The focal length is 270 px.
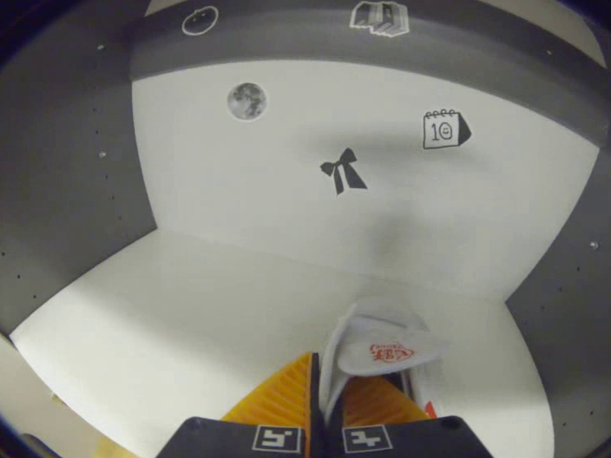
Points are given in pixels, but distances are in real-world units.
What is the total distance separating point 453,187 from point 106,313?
0.34 m

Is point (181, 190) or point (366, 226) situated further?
point (181, 190)

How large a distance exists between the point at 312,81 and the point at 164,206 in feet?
0.77

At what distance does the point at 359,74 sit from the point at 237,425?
8.84 inches

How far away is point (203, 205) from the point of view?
10.73 inches

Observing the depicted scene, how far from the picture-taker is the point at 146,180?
0.912 feet

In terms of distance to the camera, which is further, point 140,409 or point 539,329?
point 539,329

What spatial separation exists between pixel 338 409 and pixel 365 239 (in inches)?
7.18

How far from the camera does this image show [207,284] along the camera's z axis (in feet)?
0.81

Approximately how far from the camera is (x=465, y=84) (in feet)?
0.43

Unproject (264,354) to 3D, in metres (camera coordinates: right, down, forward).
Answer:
(-0.032, 0.106, 0.177)

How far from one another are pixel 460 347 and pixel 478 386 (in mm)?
49

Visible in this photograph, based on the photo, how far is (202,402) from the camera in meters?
0.13

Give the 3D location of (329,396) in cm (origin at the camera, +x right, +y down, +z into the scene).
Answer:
(0.9, 7.9, 8.8)

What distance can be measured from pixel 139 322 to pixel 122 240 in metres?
0.13

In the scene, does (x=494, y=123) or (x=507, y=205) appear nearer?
(x=494, y=123)

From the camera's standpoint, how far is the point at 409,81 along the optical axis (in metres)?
0.15

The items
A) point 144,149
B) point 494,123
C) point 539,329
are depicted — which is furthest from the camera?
point 144,149

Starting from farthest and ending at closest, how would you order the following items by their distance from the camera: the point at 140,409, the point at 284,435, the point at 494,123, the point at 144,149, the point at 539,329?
the point at 144,149 → the point at 539,329 → the point at 494,123 → the point at 140,409 → the point at 284,435

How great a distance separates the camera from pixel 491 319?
0.22m

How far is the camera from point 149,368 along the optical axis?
145 mm

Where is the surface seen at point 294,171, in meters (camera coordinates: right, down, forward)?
(-0.010, -0.055, 0.218)

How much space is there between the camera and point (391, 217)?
220 millimetres
